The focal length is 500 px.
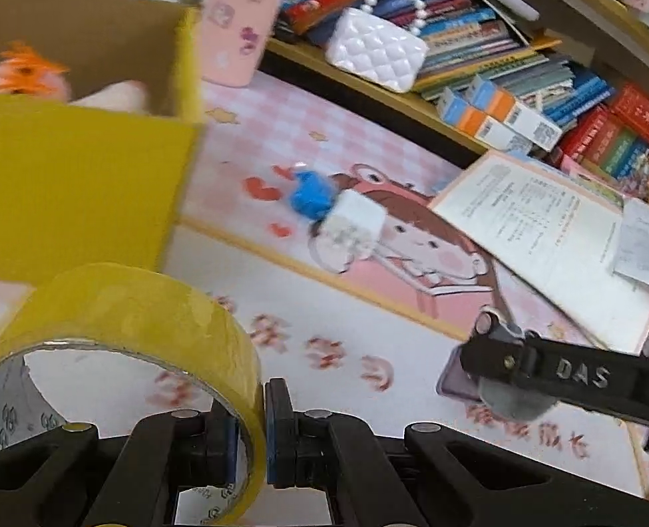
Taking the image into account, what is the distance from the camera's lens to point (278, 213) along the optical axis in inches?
15.77

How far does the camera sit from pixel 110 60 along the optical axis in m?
0.36

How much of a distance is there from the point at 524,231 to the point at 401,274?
19.9 cm

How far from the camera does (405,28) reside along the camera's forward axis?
2.102 feet

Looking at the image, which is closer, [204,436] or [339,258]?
[204,436]

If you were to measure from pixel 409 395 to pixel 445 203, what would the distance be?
0.918 ft

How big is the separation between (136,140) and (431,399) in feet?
0.80

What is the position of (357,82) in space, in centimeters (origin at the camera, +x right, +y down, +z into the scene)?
(4.9, -24.5, 64.6)

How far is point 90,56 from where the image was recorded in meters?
0.35

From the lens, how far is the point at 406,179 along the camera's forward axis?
0.56 metres

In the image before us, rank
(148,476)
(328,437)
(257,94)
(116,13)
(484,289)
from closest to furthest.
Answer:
(148,476)
(328,437)
(116,13)
(484,289)
(257,94)

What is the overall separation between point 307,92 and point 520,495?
63.4 cm

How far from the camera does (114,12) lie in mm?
333

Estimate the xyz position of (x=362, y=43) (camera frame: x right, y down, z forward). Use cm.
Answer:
(5.7, -29.2, 61.8)

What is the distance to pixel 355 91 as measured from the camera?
680 mm

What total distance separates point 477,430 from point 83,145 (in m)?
0.30

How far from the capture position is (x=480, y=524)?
6.2cm

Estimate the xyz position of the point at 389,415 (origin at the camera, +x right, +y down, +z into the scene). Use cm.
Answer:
(4.1, 9.3, 29.6)

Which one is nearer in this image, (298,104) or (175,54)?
(175,54)

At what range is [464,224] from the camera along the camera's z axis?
522mm

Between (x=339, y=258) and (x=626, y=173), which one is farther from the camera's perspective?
(x=626, y=173)

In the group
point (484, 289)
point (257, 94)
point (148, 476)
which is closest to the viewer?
point (148, 476)

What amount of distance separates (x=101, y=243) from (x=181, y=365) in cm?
15.7
